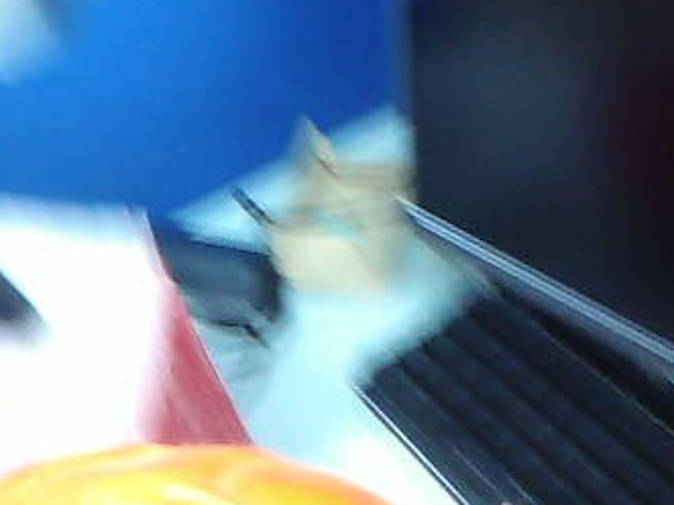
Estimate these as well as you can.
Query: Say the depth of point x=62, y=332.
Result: Seen from the camera, point x=62, y=332 lies at a depth of 0.268 m.
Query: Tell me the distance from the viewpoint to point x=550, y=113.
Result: The estimated depth of point x=550, y=113 from the camera is 0.411 m.
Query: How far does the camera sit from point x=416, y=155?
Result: Along the camera's viewing axis, point x=416, y=155 is 0.495 m out.
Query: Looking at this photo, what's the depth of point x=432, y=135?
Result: Point x=432, y=135 sits 0.478 m from the camera.
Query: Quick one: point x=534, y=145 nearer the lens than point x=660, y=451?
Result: Yep
